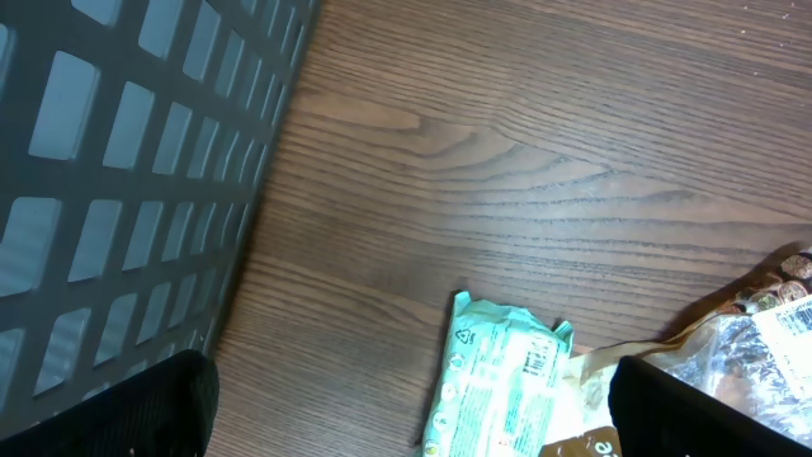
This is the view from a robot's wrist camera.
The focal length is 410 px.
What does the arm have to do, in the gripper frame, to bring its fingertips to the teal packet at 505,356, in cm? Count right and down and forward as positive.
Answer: 6, 11, 13
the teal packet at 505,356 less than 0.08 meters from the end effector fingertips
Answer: no
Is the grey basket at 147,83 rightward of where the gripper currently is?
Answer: no
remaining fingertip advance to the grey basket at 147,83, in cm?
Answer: 7
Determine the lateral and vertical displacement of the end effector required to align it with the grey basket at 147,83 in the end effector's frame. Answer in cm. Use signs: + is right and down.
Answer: -8, -6
